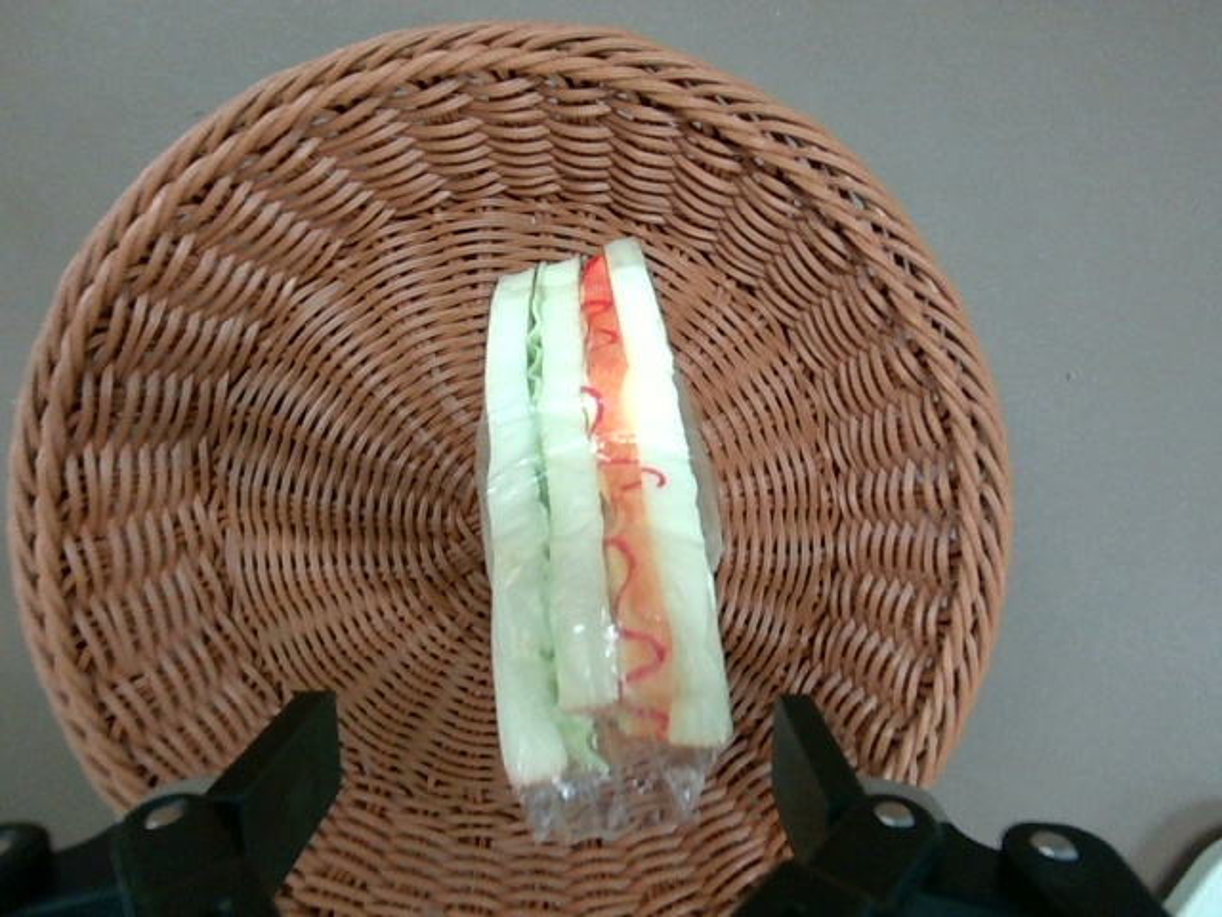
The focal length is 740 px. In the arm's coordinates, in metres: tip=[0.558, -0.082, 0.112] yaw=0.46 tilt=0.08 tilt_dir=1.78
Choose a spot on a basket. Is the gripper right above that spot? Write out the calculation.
Basket: at (243, 526)
Going straight down, the gripper lands at: (561, 705)
Offset right in the picture ≈ -0.115 m
Offset up in the picture ≈ 0.025 m
Picture right, in the arm's axes = (cos(yaw), sin(yaw)) = (cos(0.46), sin(0.46)) = (0.896, 0.444)
Picture up, in the arm's axes = (-sin(yaw), cos(yaw)) = (-0.444, 0.896)
Move = offset right · picture right + offset up · picture up = -0.115 · (0.896, 0.444) + 0.025 · (-0.444, 0.896) = (-0.114, -0.029) m
New position = tip + move = (0.558, -0.082) + (-0.114, -0.029) = (0.444, -0.111) m
Distance to move = √((-0.114)² + (-0.029)²) = 0.118 m
Lined up (within 0.02 m)? 0.118 ≥ 0.02, so no
